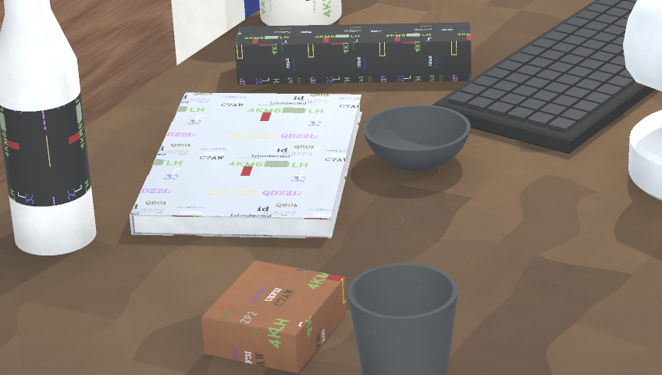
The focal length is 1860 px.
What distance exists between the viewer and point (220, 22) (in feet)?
11.020

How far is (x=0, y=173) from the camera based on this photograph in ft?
6.634

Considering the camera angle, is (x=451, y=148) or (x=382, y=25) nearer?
(x=451, y=148)

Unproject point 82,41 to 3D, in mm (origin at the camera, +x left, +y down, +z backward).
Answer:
(282, -166, -2111)

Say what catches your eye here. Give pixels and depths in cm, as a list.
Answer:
- box (354,53): 159.0 cm
- book (250,166): 142.9 cm

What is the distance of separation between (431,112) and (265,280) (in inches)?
11.58

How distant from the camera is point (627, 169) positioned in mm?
1435

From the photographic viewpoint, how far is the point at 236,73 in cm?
160.4

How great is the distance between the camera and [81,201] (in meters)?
1.346

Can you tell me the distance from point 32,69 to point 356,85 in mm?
385

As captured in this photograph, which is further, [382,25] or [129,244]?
[382,25]

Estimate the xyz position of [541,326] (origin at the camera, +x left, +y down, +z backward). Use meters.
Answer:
(-0.140, 0.092, -1.236)

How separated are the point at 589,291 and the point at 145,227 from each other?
331 millimetres

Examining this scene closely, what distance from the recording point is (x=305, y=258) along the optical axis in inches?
52.44

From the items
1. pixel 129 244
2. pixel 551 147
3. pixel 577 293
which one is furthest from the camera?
pixel 551 147

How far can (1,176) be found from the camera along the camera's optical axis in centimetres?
202.4

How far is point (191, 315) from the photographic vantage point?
1.268 m

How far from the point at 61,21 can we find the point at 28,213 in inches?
30.00
